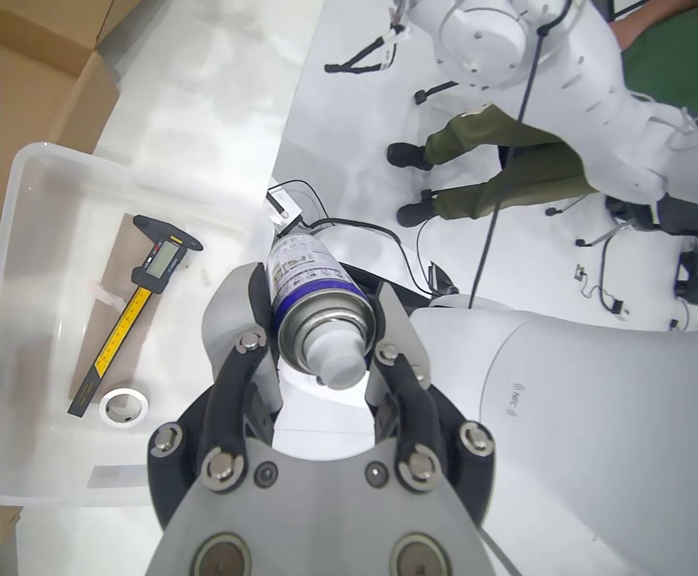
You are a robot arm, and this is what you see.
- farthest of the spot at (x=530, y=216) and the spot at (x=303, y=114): The spot at (x=530, y=216).
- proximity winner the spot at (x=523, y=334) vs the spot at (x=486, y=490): The spot at (x=486, y=490).
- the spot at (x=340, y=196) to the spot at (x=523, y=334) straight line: 97.7 cm.
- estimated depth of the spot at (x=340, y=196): 115.9 cm.
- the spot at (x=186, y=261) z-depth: 30.5 cm.
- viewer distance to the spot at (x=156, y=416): 30.9 cm.
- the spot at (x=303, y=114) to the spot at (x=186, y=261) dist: 102.6 cm.
